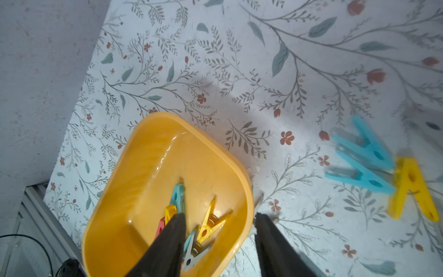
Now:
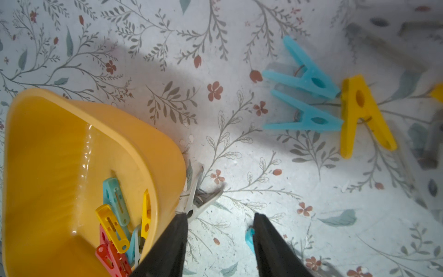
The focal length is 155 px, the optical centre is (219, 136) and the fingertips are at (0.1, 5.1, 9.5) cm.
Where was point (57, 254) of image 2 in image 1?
[116, 237]
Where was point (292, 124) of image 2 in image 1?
[350, 180]
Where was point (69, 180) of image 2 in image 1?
[143, 176]
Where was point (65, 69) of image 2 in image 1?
[162, 90]
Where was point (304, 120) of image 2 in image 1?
[363, 180]
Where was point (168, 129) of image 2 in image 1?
[239, 156]
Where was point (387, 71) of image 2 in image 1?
[434, 158]
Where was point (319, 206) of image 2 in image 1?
[362, 251]
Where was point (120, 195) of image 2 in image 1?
[183, 199]
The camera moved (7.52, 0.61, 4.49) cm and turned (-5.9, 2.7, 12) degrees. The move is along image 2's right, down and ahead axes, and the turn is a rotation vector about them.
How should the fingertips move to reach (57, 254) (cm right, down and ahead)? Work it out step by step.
In image 1: (116, 237)
Lens distortion: small
Corrected for the turn = (116, 237) rotated by (5.9, -2.7, -12) degrees = (134, 237)
Disparity in x = 134 − 57 = 77 px
Pixels from centre = 134 − 219 = -85 px
Depth = (focal length × move right − pixels from centre × move ahead) ÷ disparity = (155 × 7.52 − (-85) × 4.49) ÷ 77 = (1165.6 − (-381.65)) ÷ 77 = 1547.25 ÷ 77 = 20.1 cm
Right of the camera ≈ -21.0 cm
Down from the camera ≈ 14.4 cm
From the fingertips = (right, down, depth) − fingertips = (-21.0, 14.4, 20.1) − (0.1, 5.1, 9.5) = (-21.1, 9.3, 10.6) cm
Would closing now pinch that exact spot? no
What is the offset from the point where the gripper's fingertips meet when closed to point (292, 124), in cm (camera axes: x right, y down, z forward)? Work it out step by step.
In image 1: (350, 180)
Lens distortion: small
Corrected for the turn = (350, 180) rotated by (5.9, -2.7, -12) degrees = (341, 136)
Disparity in x = 341 − 292 = 49 px
Pixels from centre = 341 − 219 = 122 px
Depth = (focal length × move right − pixels from centre × move ahead) ÷ disparity = (155 × 7.52 − 122 × 4.49) ÷ 49 = (1165.6 − 547.78) ÷ 49 = 617.82 ÷ 49 = 12.6 cm
Right of the camera = (x − centre x) × depth ÷ focal length = (292 − 219) × 12.6 ÷ 155 = 5.9 cm
Down from the camera = (y − centre y) × depth ÷ focal length = (124 − 136) × 12.6 ÷ 155 = -1.0 cm
From the fingertips = (right, down, depth) − fingertips = (5.9, -1.0, 12.6) − (0.1, 5.1, 9.5) = (5.8, -6.1, 3.1) cm
Would closing now pinch that exact spot? no
